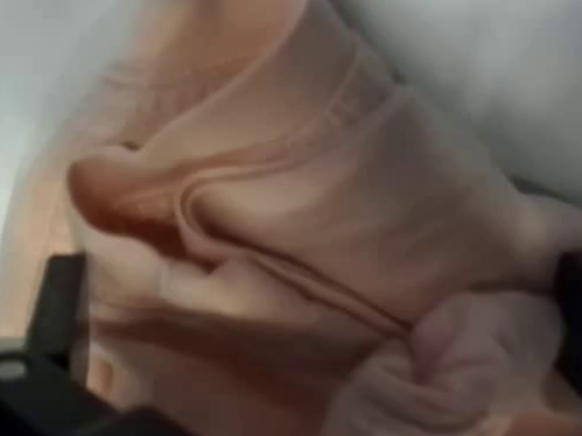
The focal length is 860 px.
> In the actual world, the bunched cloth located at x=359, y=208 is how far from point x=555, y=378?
Approximately 0.048 metres.
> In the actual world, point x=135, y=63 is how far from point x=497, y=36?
Approximately 0.066 metres.
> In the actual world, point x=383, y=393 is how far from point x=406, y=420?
Approximately 0.006 metres.
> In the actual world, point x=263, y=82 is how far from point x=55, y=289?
Approximately 0.049 metres.
